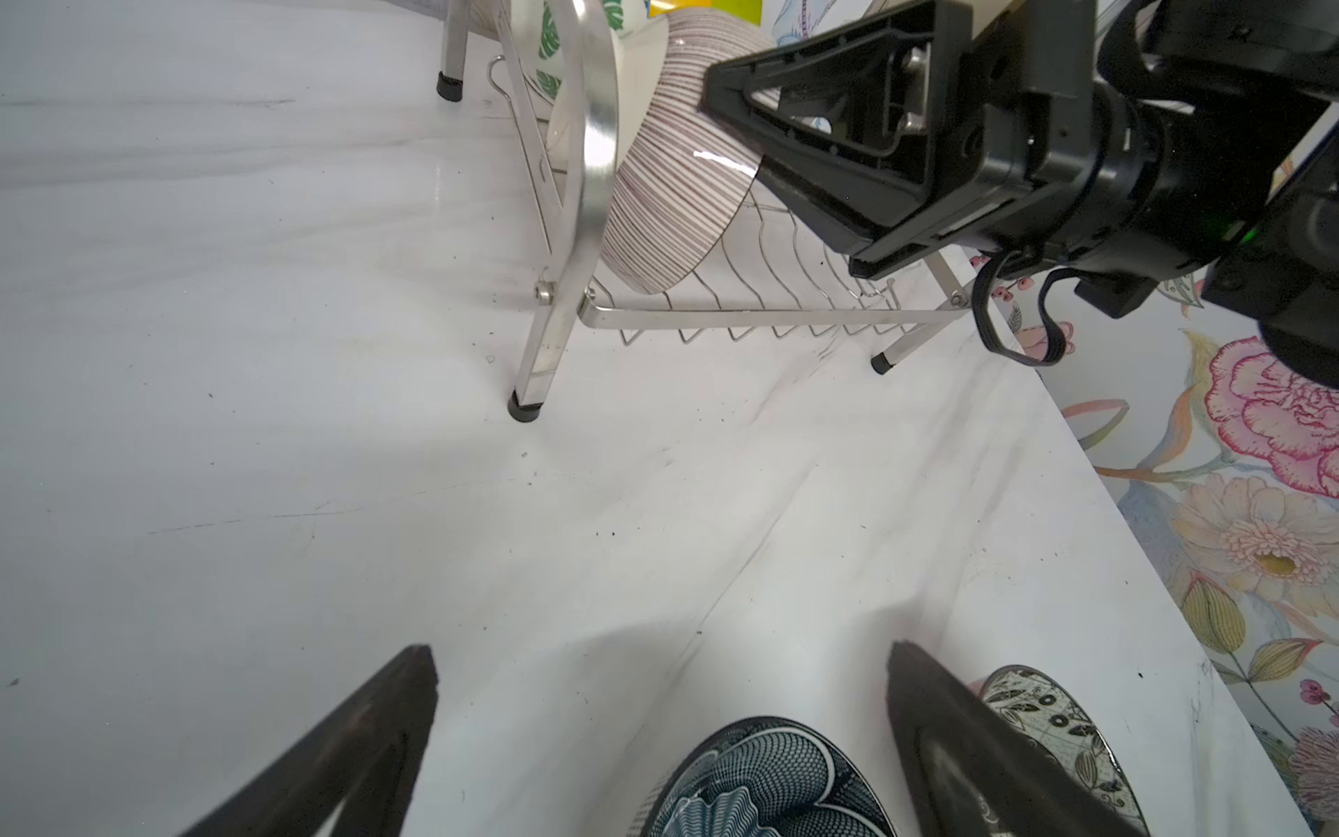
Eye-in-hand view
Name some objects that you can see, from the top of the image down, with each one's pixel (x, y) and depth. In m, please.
- white floral cup: [639, 55], 0.174 m
- black patterned bowl: [1028, 699], 0.247 m
- black patterned bowl: [764, 776], 0.183 m

